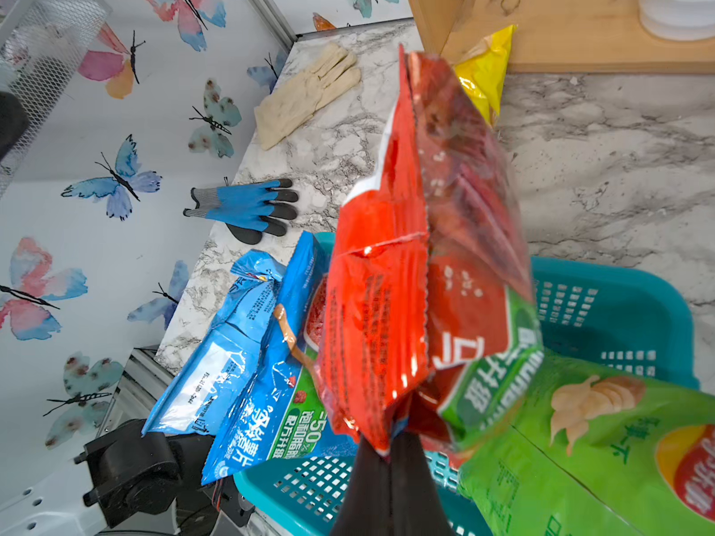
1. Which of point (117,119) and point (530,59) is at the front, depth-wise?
Point (530,59).
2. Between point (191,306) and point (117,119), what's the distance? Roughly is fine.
13in
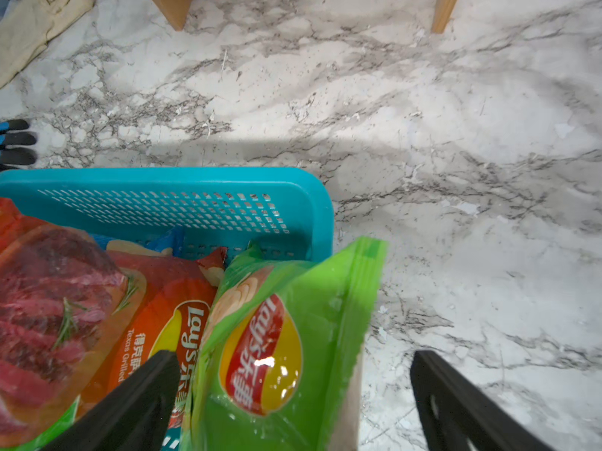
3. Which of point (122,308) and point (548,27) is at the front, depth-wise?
Point (122,308).
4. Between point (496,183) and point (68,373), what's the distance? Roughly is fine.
13in
